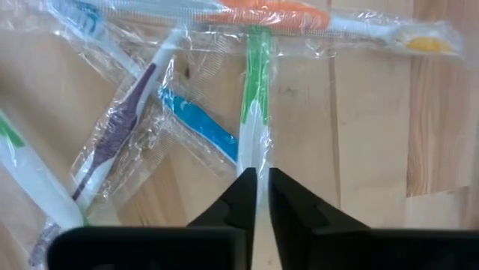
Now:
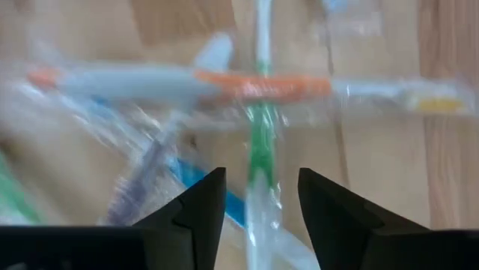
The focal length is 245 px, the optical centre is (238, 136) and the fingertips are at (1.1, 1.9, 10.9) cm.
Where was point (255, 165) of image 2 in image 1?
[250, 100]
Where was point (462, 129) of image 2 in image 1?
[445, 74]
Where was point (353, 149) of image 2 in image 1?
[343, 86]
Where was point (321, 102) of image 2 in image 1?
[318, 34]
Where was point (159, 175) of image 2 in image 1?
[151, 105]
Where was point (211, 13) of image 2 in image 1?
out of view
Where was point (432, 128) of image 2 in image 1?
[419, 72]
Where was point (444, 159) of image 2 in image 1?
[426, 104]
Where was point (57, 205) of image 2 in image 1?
[39, 133]
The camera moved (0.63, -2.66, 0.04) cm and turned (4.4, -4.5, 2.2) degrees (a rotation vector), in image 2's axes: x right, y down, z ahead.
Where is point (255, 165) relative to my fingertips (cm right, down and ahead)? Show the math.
Same point in image 1: (250, 100)
Lens distortion: small
With the camera's turn undone = (250, 100) rotated by (-4.4, 4.5, -2.2) degrees = (268, 118)
Parallax in y = 118 - 165 = -47 px
Pixels from centre = 118 - 136 = -18 px
Depth = (focal length × move down - pixels from centre × move ahead) / parallax = (245 × (-2.66) - (-18) × 0.04) / (-47) = (-651.7 - (-0.72)) / (-47) = -650.98 / (-47) = 13.9 cm
Right of the camera = (x - centre x) × depth / focal length = (255 - 238) × 13.9 / 245 = 1.0 cm
Down from the camera = (y - centre y) × depth / focal length = (165 - 136) × 13.9 / 245 = 1.6 cm
From the fingertips = (right, down, depth) - fingertips = (1.0, 1.6, 13.9) - (1.1, 1.9, 10.9) = (-0.1, -0.3, 3.0) cm
Between the fingers? no
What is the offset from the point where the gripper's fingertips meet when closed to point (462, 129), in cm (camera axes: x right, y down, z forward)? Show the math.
Same point in image 1: (445, 74)
Lens distortion: small
With the camera's turn undone = (445, 74) rotated by (-4.4, 4.5, -2.2) degrees = (474, 81)
Parallax in y = 81 - 129 = -48 px
Pixels from centre = 81 - 136 = -55 px
Depth = (focal length × move down - pixels from centre × move ahead) / parallax = (245 × (-2.66) - (-55) × 0.04) / (-48) = (-651.7 - (-2.2)) / (-48) = -649.5 / (-48) = 13.5 cm
Right of the camera ≈ 12.5 cm
Down from the camera ≈ -0.4 cm
From the fingertips = (right, down, depth) - fingertips = (12.5, -0.4, 13.5) - (1.1, 1.9, 10.9) = (11.4, -2.3, 2.6) cm
Between the fingers? no
